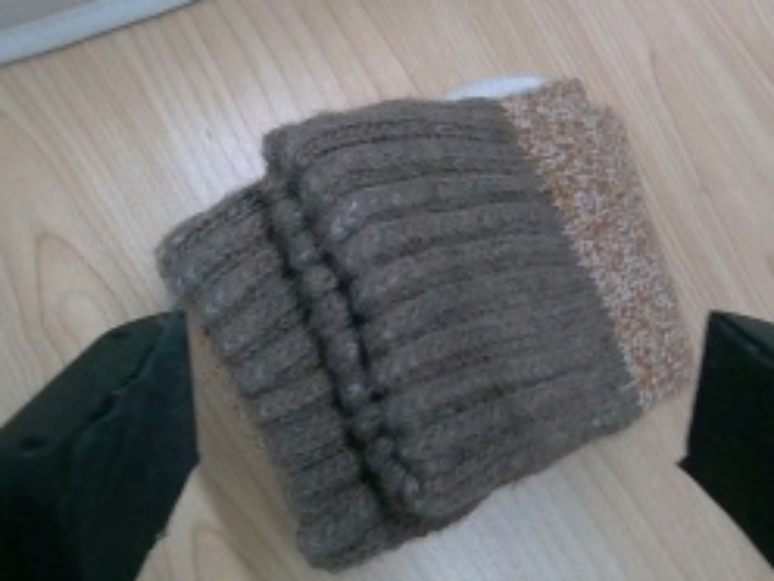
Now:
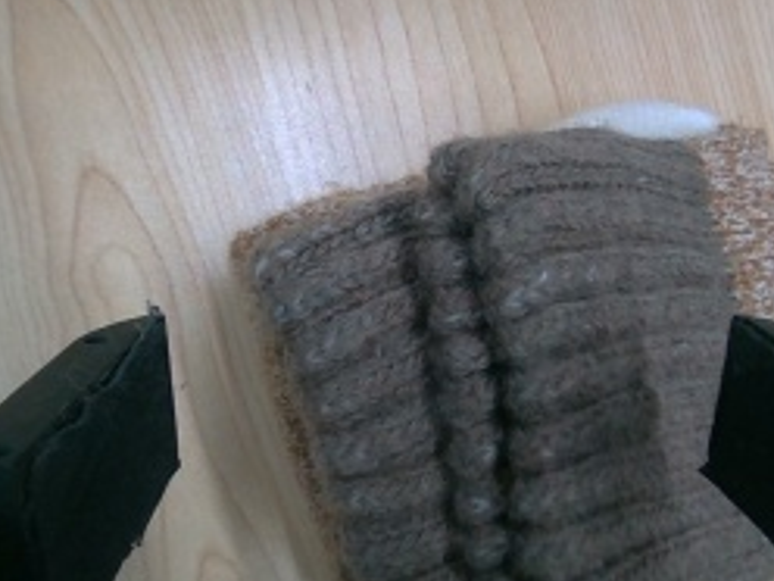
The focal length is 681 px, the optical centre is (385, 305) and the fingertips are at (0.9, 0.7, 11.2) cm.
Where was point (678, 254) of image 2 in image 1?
[485, 178]
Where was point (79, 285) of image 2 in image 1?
[50, 329]
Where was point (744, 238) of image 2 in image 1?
[555, 161]
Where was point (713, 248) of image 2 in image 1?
[524, 172]
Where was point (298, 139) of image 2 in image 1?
[208, 175]
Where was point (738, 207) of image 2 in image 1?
[545, 138]
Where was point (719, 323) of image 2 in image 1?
[541, 229]
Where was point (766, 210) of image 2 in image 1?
[572, 136]
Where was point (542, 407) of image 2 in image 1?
[376, 301]
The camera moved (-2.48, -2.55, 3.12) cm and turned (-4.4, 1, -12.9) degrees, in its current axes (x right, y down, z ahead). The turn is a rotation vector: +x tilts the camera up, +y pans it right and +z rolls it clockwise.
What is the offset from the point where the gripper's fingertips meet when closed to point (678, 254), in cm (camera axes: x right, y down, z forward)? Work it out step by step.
Same point in image 1: (485, 178)
Lens distortion: small
With the camera's turn undone = (485, 178) rotated by (4.4, -1, 12.9) degrees = (507, 149)
Disparity in x = 507 - 678 = -171 px
Pixels from centre = 507 - 385 = 122 px
Depth = (focal length * move right - pixels from centre * move ahead) / disparity = (681 * (-2.48) - 122 * 3.12) / (-171) = (-1688.88 - 380.64) / (-171) = -2069.52 / (-171) = 12.1 cm
Right of the camera = (x - centre x) * depth / focal length = (678 - 385) * 12.1 / 681 = 5.2 cm
Down from the camera = (y - centre y) * depth / focal length = (254 - 305) * 12.1 / 681 = -0.9 cm
Offset = (right, down, depth) - fingertips = (5.2, -0.9, 12.1) - (0.9, 0.7, 11.2) = (4.3, -1.6, 0.9) cm
Between the fingers? maybe
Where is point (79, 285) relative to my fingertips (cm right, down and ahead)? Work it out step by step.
Same point in image 1: (50, 329)
Lens distortion: small
With the camera's turn undone = (50, 329) rotated by (4.4, -1, 12.9) degrees = (43, 199)
Disparity in y = 199 - 285 = -86 px
Pixels from centre = 199 - 305 = -106 px
Depth = (focal length * move down - pixels from centre * move ahead) / disparity = (681 * (-2.55) - (-106) * 3.12) / (-86) = (-1736.55 - (-330.72)) / (-86) = -1405.83 / (-86) = 16.3 cm
Right of the camera = (x - centre x) * depth / focal length = (79 - 385) * 16.3 / 681 = -7.3 cm
Down from the camera = (y - centre y) * depth / focal length = (285 - 305) * 16.3 / 681 = -0.5 cm
Offset = (right, down, depth) - fingertips = (-7.3, -0.5, 16.3) - (0.9, 0.7, 11.2) = (-8.2, -1.2, 5.1) cm
Between the fingers? no
